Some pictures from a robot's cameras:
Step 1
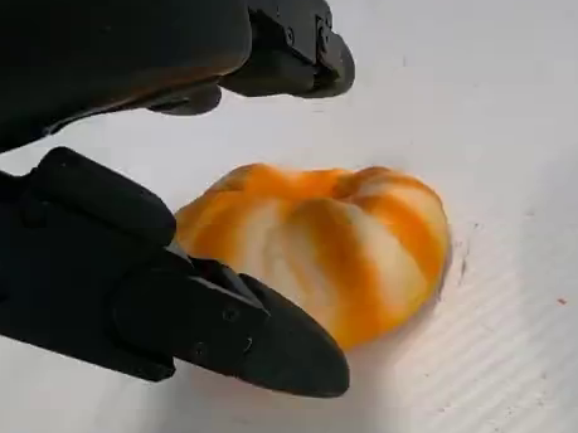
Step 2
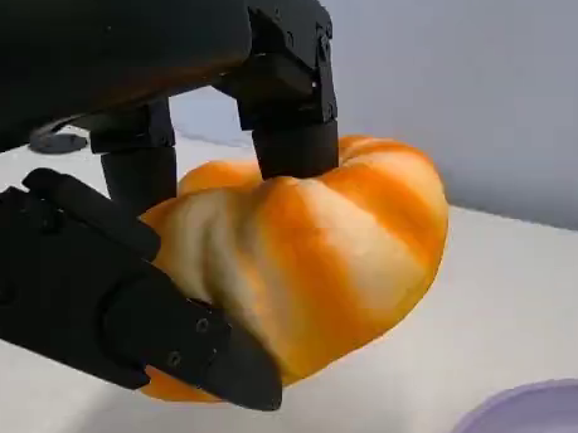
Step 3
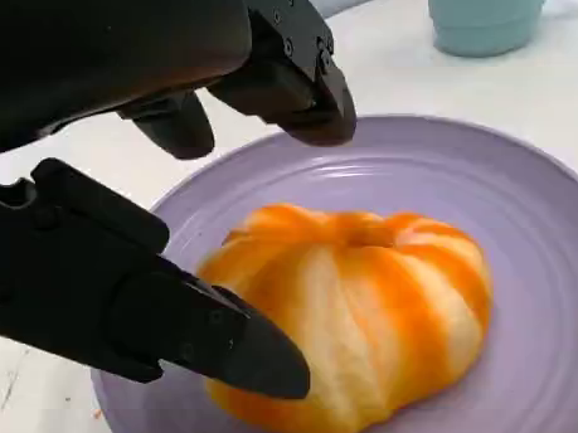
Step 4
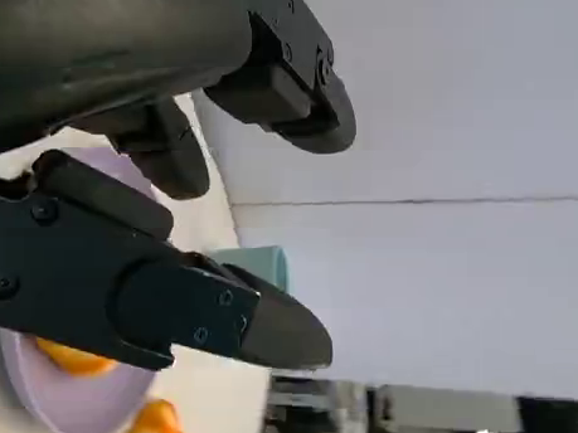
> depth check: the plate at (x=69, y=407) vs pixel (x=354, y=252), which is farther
It's pixel (x=354, y=252).
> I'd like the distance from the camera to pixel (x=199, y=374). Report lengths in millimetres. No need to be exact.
The depth is 589mm.
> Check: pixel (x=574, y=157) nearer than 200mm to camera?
no
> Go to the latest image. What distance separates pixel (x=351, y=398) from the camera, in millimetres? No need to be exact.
That's 1769mm.
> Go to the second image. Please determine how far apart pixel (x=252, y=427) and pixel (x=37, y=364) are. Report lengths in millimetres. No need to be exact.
About 114mm.
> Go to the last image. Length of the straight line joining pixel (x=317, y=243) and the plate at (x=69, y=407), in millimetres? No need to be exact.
That's roughly 451mm.
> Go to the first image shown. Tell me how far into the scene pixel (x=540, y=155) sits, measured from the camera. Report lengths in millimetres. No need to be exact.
226mm, roughly.
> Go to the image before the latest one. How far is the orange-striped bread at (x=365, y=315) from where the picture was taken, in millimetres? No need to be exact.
Somewhere near 151mm.
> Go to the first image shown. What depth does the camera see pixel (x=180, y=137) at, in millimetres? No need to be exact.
Roughly 342mm from the viewpoint.
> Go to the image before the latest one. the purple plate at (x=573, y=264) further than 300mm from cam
no
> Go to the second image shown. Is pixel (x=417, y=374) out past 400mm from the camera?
no
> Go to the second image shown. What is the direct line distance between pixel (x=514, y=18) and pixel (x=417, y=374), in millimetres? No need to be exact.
Approximately 275mm.
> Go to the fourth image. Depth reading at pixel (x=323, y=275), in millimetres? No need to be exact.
It's about 762mm away.
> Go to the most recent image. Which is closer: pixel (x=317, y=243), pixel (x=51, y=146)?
pixel (x=51, y=146)
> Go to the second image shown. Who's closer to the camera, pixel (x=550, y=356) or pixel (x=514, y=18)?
pixel (x=550, y=356)
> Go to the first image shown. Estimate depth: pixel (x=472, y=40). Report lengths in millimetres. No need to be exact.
I'd estimate 316mm.
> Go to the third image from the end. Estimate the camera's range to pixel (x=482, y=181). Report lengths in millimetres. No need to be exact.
About 451mm.
